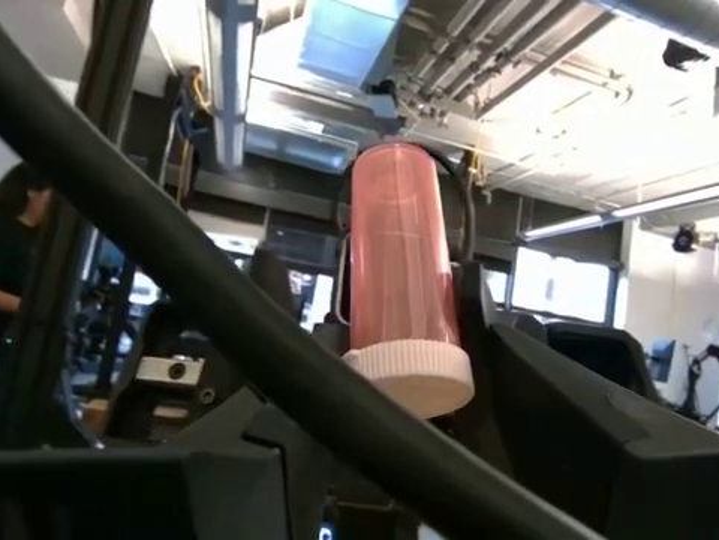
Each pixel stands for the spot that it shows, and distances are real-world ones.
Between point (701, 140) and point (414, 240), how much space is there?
186.50 inches

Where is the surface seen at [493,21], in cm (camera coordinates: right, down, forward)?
(90.8, -167.6, 320.7)

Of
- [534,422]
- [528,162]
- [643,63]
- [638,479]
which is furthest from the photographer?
[528,162]

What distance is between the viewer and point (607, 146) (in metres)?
4.25

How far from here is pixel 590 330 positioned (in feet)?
0.56

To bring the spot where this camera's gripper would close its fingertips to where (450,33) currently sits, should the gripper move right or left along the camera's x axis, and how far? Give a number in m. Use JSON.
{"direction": "right", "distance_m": 0.646}

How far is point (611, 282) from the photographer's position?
200.28 inches

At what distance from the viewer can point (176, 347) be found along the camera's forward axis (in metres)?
0.19

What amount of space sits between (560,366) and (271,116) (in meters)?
4.89

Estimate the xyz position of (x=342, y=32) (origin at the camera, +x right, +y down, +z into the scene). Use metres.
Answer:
(-0.111, -1.577, 3.199)

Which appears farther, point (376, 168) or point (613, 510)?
point (376, 168)

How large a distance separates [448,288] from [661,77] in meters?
4.21

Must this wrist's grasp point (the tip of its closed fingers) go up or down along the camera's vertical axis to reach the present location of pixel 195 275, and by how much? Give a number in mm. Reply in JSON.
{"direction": "up", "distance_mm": 17}

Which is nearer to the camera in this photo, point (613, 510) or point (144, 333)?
point (613, 510)

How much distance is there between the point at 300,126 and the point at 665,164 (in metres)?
3.42

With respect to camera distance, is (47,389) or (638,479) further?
(47,389)

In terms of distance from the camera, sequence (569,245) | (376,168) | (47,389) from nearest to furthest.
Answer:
(376,168) → (47,389) → (569,245)

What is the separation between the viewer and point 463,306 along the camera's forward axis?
0.10 meters

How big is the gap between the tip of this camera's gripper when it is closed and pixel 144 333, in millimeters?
122

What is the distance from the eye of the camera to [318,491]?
0.08 metres

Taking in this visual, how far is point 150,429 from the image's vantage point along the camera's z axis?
0.18 meters

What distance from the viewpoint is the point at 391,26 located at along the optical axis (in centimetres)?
304.6

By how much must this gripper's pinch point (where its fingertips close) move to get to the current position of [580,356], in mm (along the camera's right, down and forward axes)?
(65, 13, 62)

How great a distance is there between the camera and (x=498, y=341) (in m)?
0.10

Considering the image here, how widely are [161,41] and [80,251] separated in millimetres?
3961

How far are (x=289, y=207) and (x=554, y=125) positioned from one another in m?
2.66

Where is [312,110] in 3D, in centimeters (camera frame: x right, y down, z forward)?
(-42.6, -145.9, 443.6)
